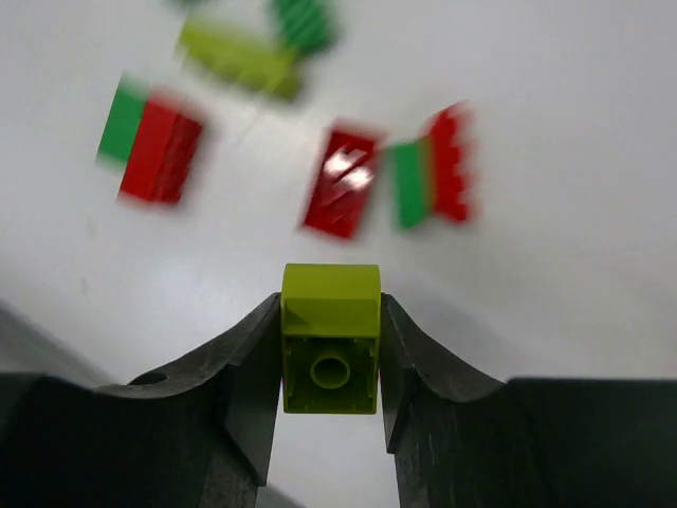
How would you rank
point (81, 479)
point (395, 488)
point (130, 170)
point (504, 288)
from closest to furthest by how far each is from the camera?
1. point (81, 479)
2. point (395, 488)
3. point (130, 170)
4. point (504, 288)

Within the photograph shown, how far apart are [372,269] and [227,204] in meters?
0.147

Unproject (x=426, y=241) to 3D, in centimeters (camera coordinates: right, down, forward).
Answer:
(4.7, -0.5, 24.7)

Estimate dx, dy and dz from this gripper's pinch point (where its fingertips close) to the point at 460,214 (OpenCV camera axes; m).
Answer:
(0.065, -0.038, 0.069)

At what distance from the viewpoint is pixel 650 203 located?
234 millimetres

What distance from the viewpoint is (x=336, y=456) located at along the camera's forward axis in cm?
26.7

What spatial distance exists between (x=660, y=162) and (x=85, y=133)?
1.119ft

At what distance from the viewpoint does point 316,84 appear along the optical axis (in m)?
0.241

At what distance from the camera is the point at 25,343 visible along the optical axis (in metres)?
0.279

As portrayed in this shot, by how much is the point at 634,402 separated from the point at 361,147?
7.99 inches

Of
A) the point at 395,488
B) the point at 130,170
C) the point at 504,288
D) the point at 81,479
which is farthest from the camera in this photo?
the point at 504,288

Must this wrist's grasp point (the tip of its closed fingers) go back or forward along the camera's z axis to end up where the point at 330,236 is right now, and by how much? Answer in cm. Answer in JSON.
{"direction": "forward", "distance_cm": 8.1}

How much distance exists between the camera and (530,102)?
0.233 metres

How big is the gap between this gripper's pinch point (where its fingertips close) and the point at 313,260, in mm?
106

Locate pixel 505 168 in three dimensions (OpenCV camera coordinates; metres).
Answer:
(0.090, -0.047, 0.238)

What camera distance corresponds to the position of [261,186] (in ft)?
0.822

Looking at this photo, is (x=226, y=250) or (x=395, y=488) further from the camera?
(x=226, y=250)

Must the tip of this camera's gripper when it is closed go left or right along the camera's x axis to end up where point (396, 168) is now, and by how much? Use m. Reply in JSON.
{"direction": "right", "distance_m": 0.031}

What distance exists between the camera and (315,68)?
0.787ft

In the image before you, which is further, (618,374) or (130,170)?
(618,374)

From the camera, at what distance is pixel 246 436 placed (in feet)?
0.300

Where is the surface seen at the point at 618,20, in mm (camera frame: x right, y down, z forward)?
(148, -126, 225)

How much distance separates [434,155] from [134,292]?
20.3 cm

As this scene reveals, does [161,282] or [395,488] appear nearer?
[395,488]

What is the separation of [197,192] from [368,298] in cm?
17.0

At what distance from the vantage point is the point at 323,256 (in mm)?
253

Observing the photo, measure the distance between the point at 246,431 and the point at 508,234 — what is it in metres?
0.197
